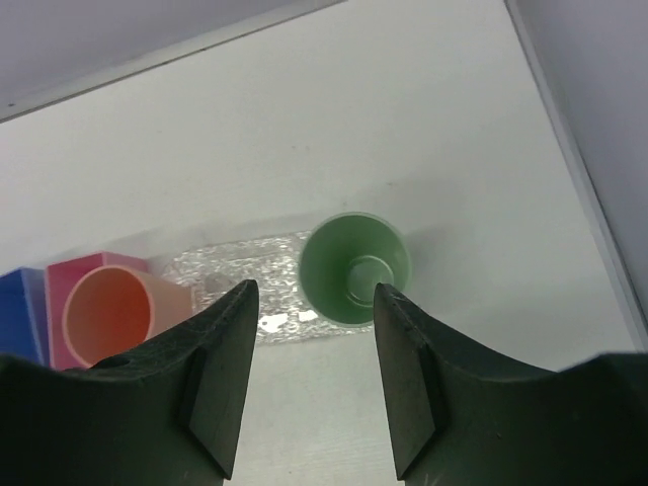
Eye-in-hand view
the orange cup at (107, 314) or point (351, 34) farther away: point (351, 34)
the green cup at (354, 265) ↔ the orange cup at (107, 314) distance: 24.7 cm
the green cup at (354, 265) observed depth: 42.3 cm
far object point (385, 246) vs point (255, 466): point (255, 466)
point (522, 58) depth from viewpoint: 43.2 cm
